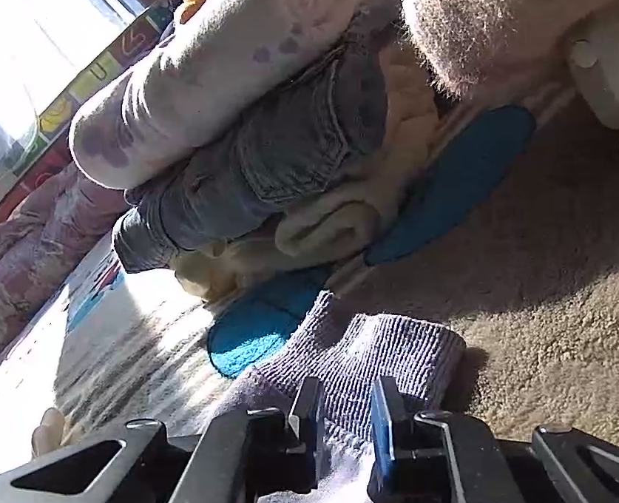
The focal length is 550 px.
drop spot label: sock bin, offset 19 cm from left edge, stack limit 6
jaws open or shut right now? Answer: partly open
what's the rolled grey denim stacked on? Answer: a folded cream-coloured cloth
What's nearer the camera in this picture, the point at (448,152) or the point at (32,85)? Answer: The point at (448,152)
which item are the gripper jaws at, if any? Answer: the light purple ribbed knit item
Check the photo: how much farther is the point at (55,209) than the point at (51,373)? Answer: 0.920 metres
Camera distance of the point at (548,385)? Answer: 0.129 metres
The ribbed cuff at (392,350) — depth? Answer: 0.160 metres
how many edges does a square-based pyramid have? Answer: 8
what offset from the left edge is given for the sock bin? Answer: 19 cm
